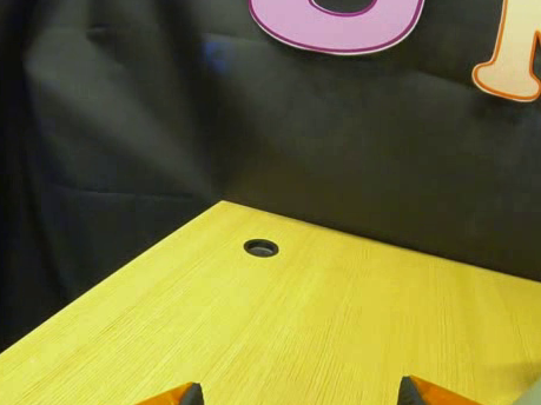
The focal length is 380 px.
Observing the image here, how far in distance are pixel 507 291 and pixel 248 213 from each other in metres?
0.504

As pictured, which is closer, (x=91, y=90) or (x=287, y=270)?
(x=287, y=270)

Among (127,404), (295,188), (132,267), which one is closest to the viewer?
(127,404)

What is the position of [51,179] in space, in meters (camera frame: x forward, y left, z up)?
(0.840, 0.556, 0.074)

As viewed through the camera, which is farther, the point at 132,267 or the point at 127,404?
the point at 132,267

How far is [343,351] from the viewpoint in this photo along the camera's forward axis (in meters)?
0.377

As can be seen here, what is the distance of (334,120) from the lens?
608mm

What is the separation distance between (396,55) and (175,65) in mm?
391

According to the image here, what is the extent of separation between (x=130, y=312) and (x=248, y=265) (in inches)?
7.72

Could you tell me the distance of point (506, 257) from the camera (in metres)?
0.597

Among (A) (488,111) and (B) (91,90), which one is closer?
(A) (488,111)

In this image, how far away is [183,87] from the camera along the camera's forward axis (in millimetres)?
662

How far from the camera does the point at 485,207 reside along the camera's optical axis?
0.578 m

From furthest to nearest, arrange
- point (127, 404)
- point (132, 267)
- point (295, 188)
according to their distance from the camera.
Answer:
point (295, 188) → point (132, 267) → point (127, 404)

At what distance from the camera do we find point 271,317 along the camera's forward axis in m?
0.419

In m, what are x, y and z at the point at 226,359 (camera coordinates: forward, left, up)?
(0.340, 0.046, -0.174)

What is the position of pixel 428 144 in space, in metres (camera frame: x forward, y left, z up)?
(0.571, -0.255, 0.112)

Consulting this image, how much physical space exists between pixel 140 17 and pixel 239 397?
0.722 meters

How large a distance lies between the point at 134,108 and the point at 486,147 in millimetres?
651

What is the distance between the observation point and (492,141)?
531 millimetres

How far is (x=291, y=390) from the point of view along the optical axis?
0.313 metres

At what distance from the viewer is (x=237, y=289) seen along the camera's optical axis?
0.465m

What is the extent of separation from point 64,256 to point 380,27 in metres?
0.952
